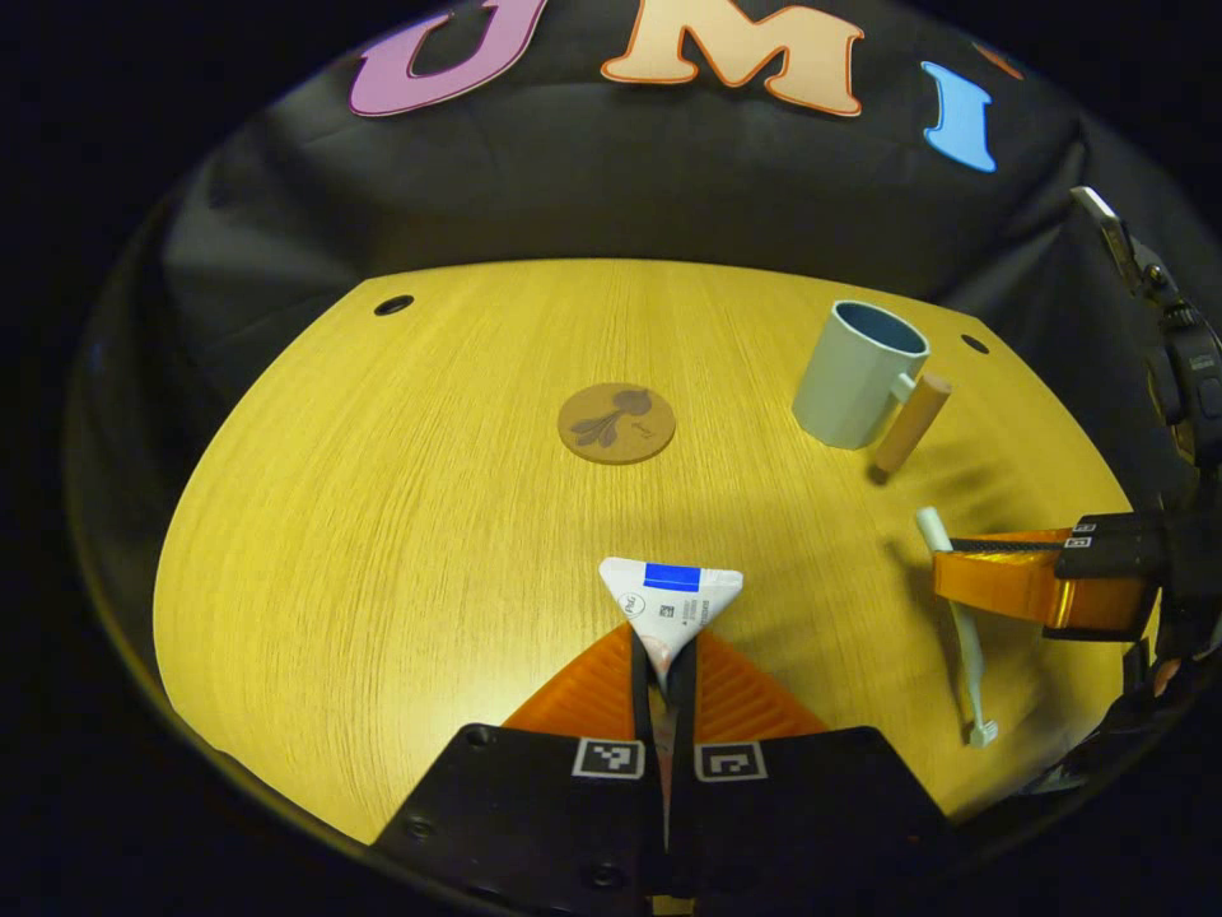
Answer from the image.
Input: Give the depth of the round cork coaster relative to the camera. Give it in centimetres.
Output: ~29.8 cm
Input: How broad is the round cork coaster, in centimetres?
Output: ~8.7 cm
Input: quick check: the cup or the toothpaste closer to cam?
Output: The toothpaste
